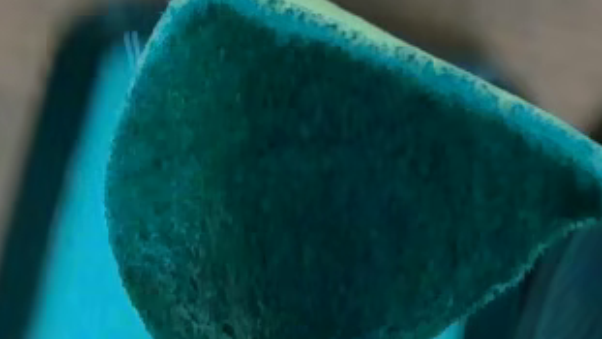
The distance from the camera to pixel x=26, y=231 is 0.257 metres.
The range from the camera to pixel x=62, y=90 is 0.267 metres.
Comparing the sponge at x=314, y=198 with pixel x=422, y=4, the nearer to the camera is the sponge at x=314, y=198.
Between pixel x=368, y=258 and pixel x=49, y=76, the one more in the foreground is pixel x=368, y=258.
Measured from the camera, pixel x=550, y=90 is 0.279 metres away.
